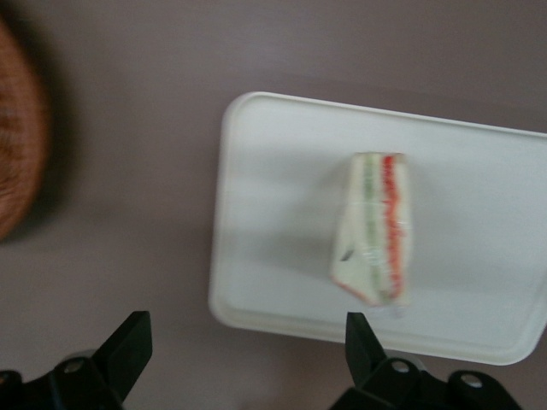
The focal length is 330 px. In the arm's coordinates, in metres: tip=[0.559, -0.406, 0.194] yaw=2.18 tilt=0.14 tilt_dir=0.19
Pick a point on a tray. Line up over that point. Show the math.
Tray: at (477, 309)
Going straight down, the gripper lands at: (273, 206)
Gap right in the image ~ 0.230 m
Gap up in the image ~ -0.121 m
Image right, in the arm's axes = (cos(yaw), sin(yaw)) = (cos(2.18), sin(2.18)) = (-0.572, 0.820)
Image up, in the arm's axes = (-sin(yaw), cos(yaw)) = (-0.820, -0.572)
Move = gap right * image right + gap up * image up = 0.230 * (-0.572, 0.820) + (-0.121) * (-0.820, -0.572) = (-0.032, 0.258) m
Target = tip + move = (0.559, -0.406) + (-0.032, 0.258) = (0.527, -0.148) m
Distance to move = sqrt((-0.032)**2 + 0.258**2) = 0.260 m
Lined up before moving (within 0.02 m)? 0.260 >= 0.02, so no
